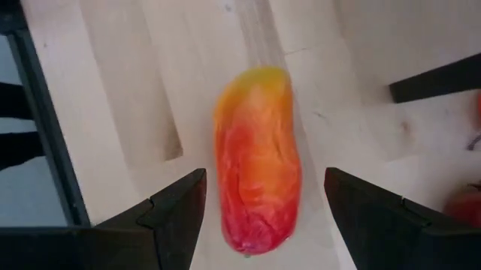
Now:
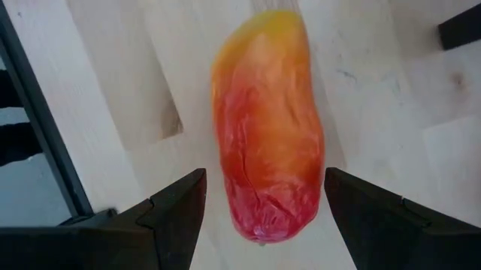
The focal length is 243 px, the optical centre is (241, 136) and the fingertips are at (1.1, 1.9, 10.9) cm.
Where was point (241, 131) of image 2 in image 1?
[237, 160]
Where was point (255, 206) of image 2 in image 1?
[244, 222]
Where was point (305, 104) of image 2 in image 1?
[287, 142]
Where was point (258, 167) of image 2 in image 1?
[249, 189]
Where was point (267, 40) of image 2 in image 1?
[261, 90]
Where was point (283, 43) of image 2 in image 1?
[273, 94]
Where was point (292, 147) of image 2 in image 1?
[276, 175]
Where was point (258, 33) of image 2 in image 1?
[254, 84]
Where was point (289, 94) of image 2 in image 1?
[276, 133]
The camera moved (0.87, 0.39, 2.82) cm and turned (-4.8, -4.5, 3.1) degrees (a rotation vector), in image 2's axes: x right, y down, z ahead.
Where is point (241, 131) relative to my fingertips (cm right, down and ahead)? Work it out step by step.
Same point in image 1: (237, 160)
Lens distortion: small
Without the rotation = (237, 160) rotated by (4.8, 4.5, -3.1) degrees = (257, 139)
Disparity in x = 257 - 241 = 16 px
Pixels from centre = 257 - 241 = 16 px
Depth = (focal length * move right - pixels from centre * move ahead) / disparity = (243 * 0.87 - 16 * 2.82) / 16 = (211.41 - 45.12) / 16 = 166.29 / 16 = 10.4 cm
Right of the camera = (x - centre x) * depth / focal length = (241 - 241) * 10.4 / 243 = 0.0 cm
Down from the camera = (y - centre y) * depth / focal length = (131 - 136) * 10.4 / 243 = -0.2 cm
Offset = (right, down, depth) - fingertips = (0.0, -0.2, 10.4) - (1.1, 1.9, 10.9) = (-1.1, -2.1, -0.5) cm
Would the fingertips close on that exact spot? no
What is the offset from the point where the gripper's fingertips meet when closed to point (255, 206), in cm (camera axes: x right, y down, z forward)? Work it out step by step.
Same point in image 1: (244, 222)
Lens distortion: small
Without the rotation = (244, 222) rotated by (4.8, 4.5, -3.1) degrees = (267, 199)
Disparity in x = 267 - 255 = 12 px
Pixels from centre = 267 - 241 = 26 px
Depth = (focal length * move right - pixels from centre * move ahead) / disparity = (243 * 0.87 - 26 * 2.82) / 12 = (211.41 - 73.32) / 12 = 138.09 / 12 = 11.5 cm
Right of the camera = (x - centre x) * depth / focal length = (255 - 241) * 11.5 / 243 = 0.7 cm
Down from the camera = (y - centre y) * depth / focal length = (206 - 136) * 11.5 / 243 = 3.3 cm
Offset = (right, down, depth) - fingertips = (0.7, 3.3, 11.5) - (1.1, 1.9, 10.9) = (-0.4, 1.4, 0.6) cm
Would the fingertips close on that exact spot? maybe
